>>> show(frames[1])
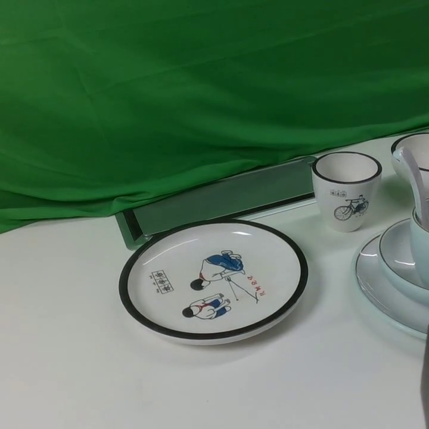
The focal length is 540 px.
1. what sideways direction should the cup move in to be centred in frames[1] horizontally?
left
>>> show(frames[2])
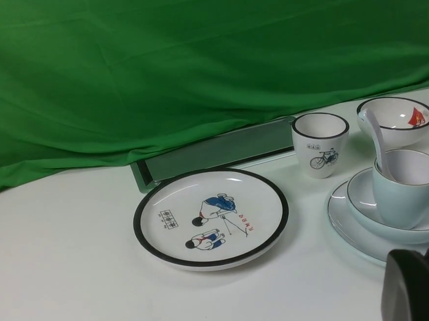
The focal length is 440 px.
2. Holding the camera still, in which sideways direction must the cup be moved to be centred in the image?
left
